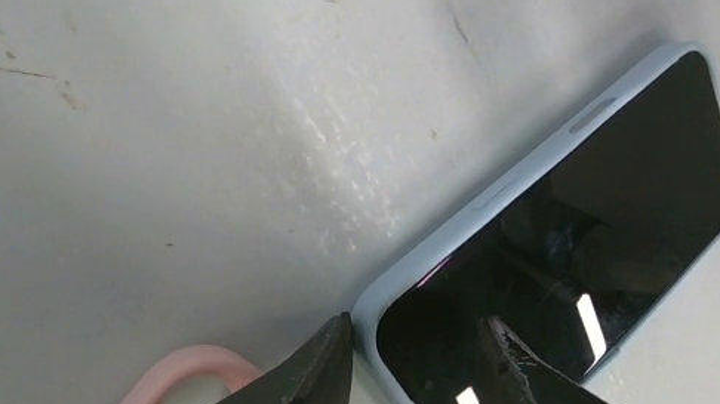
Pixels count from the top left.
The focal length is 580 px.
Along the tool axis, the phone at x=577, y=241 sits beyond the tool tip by 3.2 centimetres.
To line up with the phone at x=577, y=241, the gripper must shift right.
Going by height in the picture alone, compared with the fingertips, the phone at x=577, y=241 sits higher.
